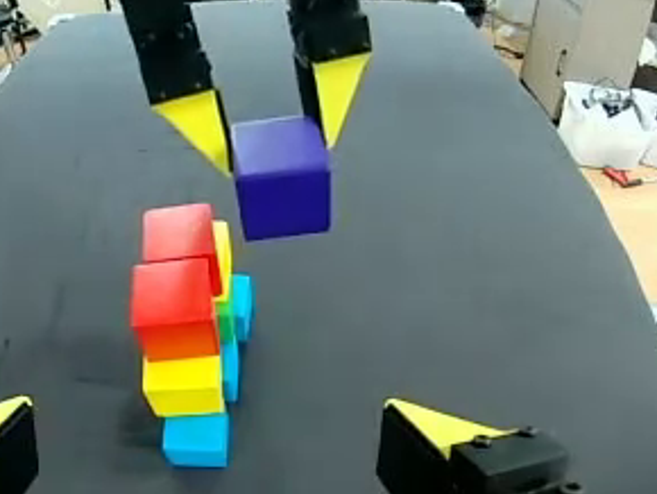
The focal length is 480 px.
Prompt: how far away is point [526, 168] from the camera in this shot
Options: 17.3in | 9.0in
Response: 17.3in

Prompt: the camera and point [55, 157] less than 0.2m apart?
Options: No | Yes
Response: No

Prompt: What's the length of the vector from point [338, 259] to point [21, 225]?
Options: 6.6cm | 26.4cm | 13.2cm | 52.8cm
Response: 26.4cm

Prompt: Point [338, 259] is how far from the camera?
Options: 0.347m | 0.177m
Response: 0.347m

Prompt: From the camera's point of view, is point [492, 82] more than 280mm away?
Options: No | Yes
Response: Yes

